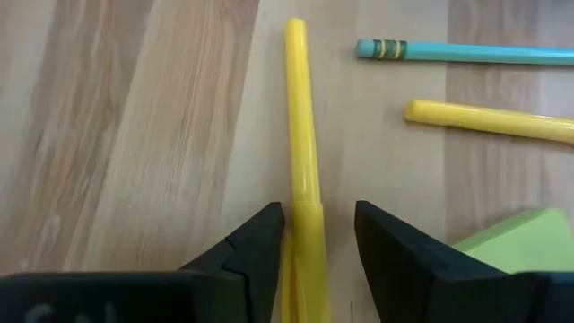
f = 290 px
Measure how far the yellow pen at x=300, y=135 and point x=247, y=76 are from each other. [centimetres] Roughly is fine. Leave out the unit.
4
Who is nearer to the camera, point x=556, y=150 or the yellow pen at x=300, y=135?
yellow pen at x=300, y=135
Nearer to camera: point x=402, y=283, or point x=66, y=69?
point x=402, y=283
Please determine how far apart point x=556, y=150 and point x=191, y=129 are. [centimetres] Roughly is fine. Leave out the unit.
17
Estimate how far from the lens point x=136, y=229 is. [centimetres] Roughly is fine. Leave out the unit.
11
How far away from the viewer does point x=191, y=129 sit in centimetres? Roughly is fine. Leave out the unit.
12
